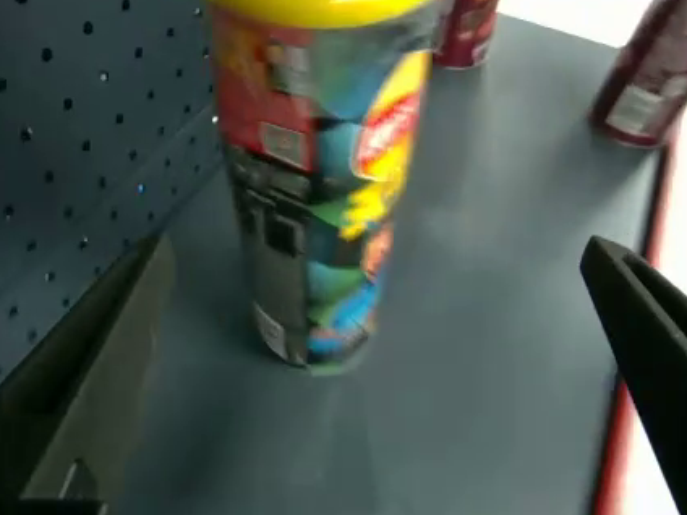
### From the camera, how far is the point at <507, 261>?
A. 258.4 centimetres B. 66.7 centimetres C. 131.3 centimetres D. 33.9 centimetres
D

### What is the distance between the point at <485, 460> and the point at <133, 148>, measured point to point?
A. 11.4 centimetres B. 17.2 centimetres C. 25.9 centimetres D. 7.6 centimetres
C

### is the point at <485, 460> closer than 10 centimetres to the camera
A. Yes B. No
B

